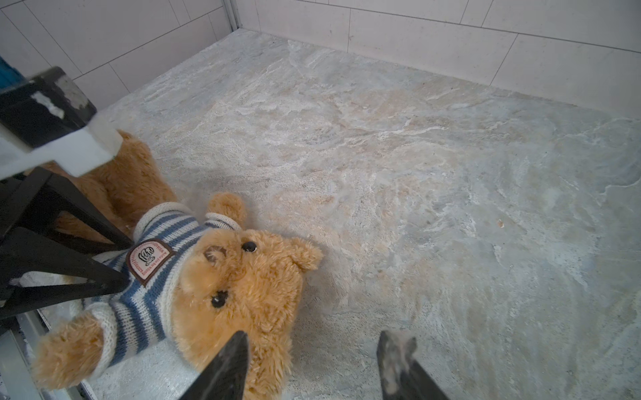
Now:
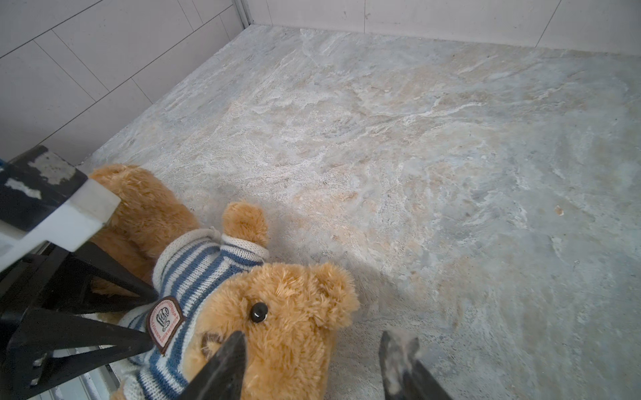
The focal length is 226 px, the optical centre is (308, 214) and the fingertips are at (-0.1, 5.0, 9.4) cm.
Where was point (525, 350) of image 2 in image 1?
[468, 339]
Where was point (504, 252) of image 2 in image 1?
[456, 256]
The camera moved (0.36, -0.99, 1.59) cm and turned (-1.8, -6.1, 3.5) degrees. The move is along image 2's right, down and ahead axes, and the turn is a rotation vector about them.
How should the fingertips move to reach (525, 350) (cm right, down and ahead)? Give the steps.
Match in image 1: (468, 339)
Lens distortion: small
Corrected for the turn = (468, 339) rotated by (1.8, 6.1, -3.5) degrees = (512, 329)
Shift in y = 329 - 350 = -21 px
Pixels from centre = 329 - 214 = 115 px
Depth = (focal length × move down - pixels from centre × move ahead) / shift = (226 × (-0.99) - 115 × 1.59) / (-21) = (-223.74 - 182.85) / (-21) = -406.59 / (-21) = 19.4 cm
Right of the camera ≈ 18.8 cm
Down from the camera ≈ 10.9 cm
Offset = (right, down, depth) - fingertips = (18.8, 10.9, 19.4) - (-0.1, 5.0, 9.4) = (18.9, 5.9, 10.0) cm
Between the fingers? no
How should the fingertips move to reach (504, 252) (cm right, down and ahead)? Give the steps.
Match in image 1: (456, 256)
Lens distortion: small
Corrected for the turn = (456, 256) rotated by (1.8, 6.1, -3.5) degrees = (495, 241)
Shift in y = 241 - 252 = -11 px
Pixels from centre = 241 - 214 = 27 px
Depth = (focal length × move down - pixels from centre × move ahead) / shift = (226 × (-0.99) - 27 × 1.59) / (-11) = (-223.74 - 42.93) / (-11) = -266.67 / (-11) = 24.2 cm
Right of the camera ≈ 21.1 cm
Down from the camera ≈ 3.8 cm
Offset = (right, down, depth) - fingertips = (21.1, 3.8, 24.2) - (-0.1, 5.0, 9.4) = (21.2, -1.2, 14.8) cm
Between the fingers? no
